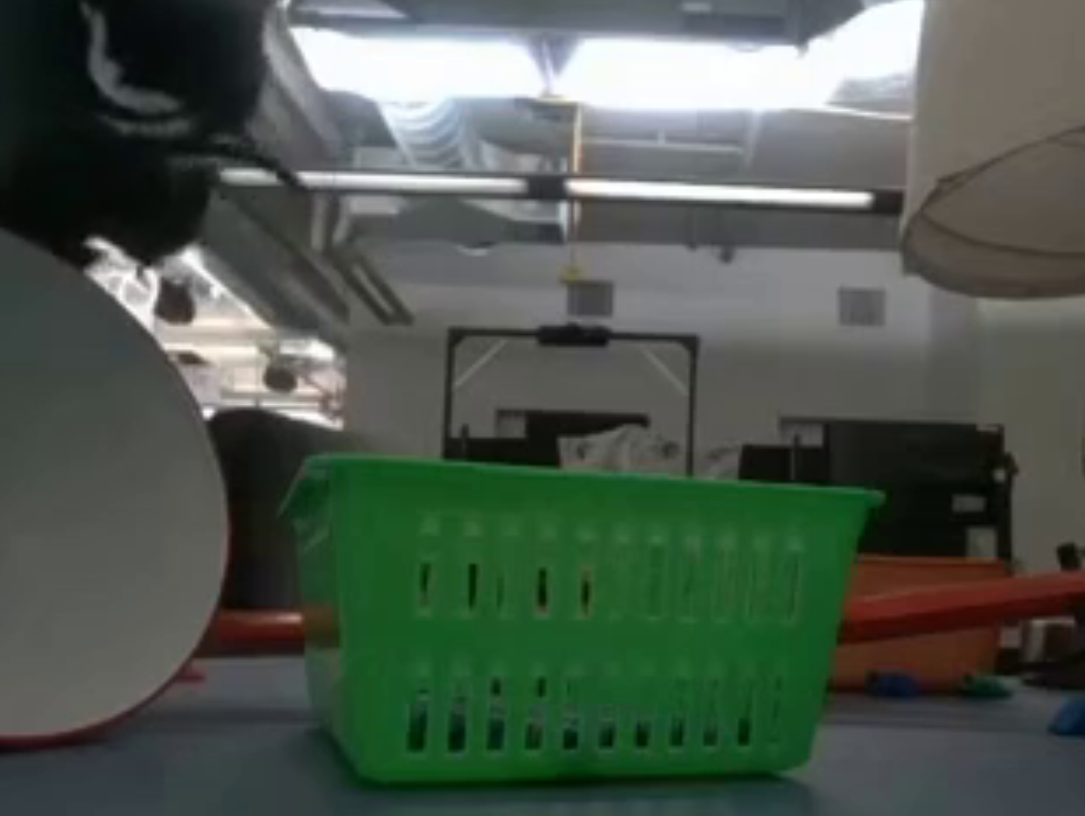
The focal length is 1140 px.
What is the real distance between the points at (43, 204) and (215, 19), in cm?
12.8
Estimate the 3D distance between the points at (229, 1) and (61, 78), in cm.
8.9
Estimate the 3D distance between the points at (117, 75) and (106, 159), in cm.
14.1
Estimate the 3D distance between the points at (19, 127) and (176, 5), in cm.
13.8
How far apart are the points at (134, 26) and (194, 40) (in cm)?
2.5
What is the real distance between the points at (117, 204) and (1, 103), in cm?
6.1
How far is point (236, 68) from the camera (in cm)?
53.7
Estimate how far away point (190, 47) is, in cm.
52.3
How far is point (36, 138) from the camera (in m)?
0.414
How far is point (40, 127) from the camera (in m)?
0.415
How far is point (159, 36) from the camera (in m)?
0.515
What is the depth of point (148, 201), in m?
0.450
